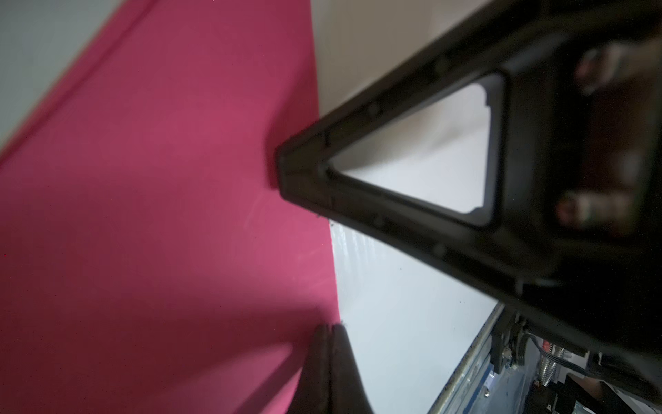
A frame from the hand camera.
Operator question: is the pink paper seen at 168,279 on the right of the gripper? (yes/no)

No.

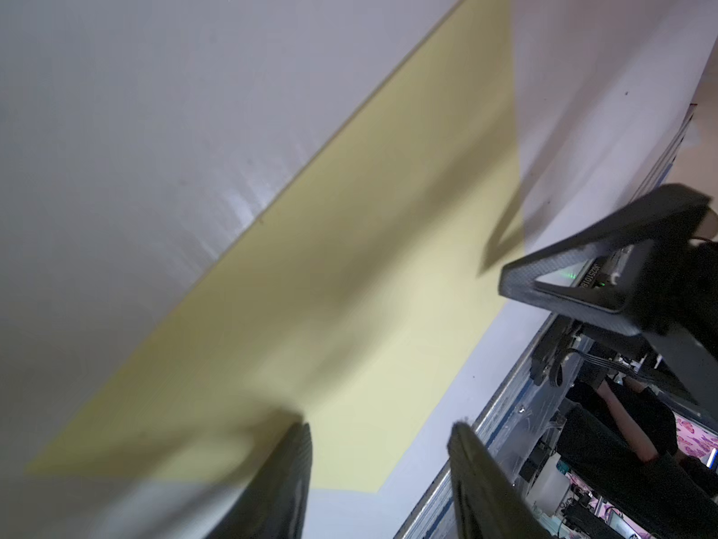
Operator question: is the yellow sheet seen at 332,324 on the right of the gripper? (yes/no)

No.

